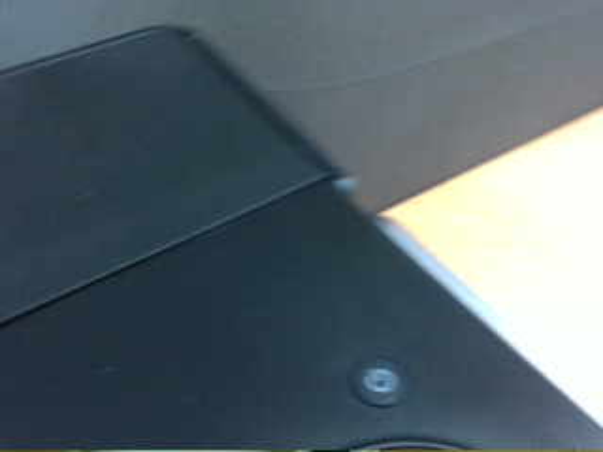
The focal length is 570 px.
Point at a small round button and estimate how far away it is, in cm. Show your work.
Position in the image: (379, 383)
Edges: (351, 382), (407, 382)
Size in pixels = 407 − 351 = 56 px
Physical size ≈ 1.2 cm
Distance from the camera = focal length × physical size / size in pixels = 570 × 1.2 / 56 = 12.2 cm
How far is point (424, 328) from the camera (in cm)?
13.5
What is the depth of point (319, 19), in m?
0.383
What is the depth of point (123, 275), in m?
0.149
